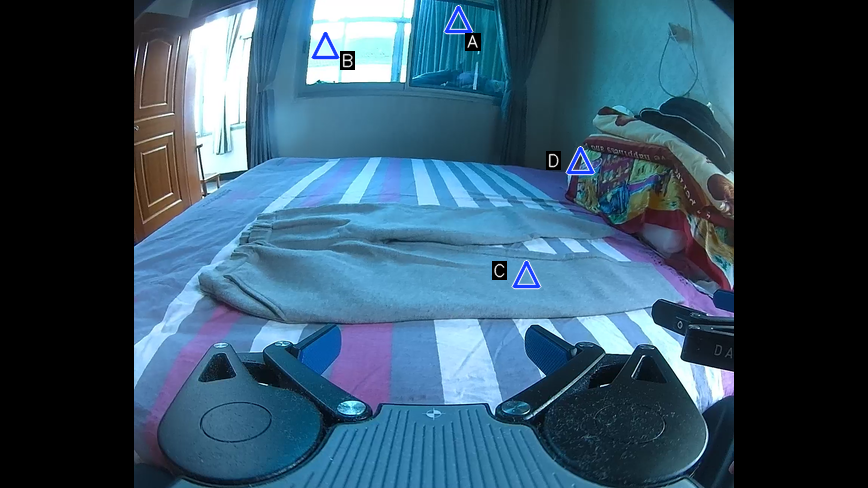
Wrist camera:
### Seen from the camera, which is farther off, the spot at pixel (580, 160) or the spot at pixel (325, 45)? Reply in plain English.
the spot at pixel (325, 45)

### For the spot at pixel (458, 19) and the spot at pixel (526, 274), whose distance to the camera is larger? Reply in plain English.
Probably the spot at pixel (458, 19).

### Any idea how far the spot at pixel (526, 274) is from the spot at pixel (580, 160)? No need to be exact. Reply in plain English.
approx 0.8 metres

